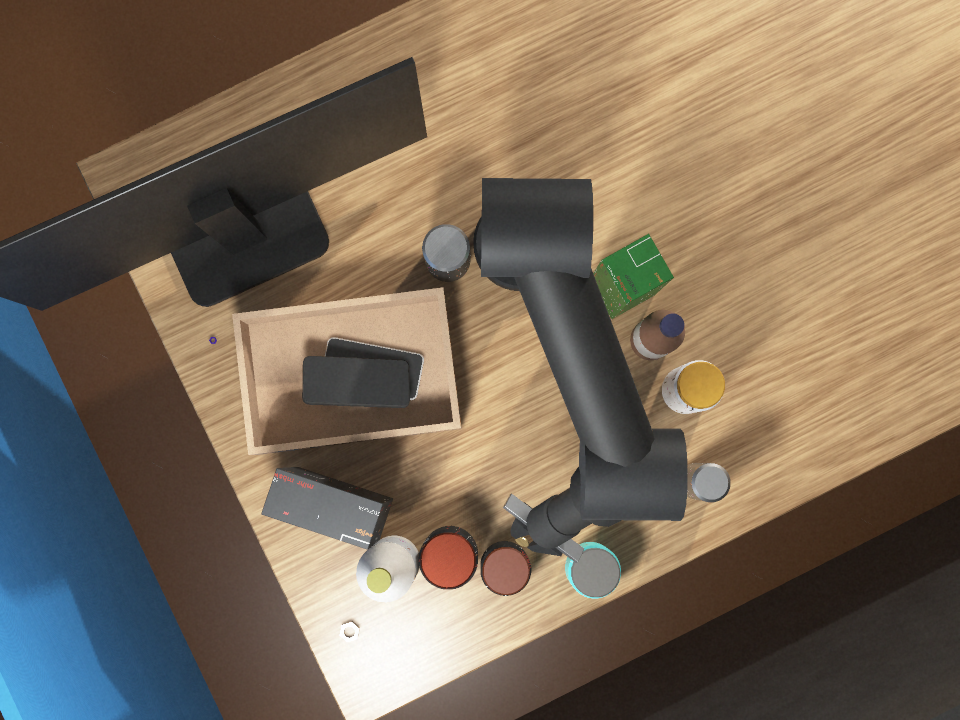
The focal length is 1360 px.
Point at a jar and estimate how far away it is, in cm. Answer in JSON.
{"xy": [505, 568], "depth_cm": 186.8}
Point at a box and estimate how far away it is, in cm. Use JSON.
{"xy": [631, 276], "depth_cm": 178.9}
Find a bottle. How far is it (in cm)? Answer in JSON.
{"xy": [657, 335], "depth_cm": 181.2}
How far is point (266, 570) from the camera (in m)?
2.620
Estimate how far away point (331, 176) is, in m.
1.912
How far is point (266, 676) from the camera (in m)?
2.606
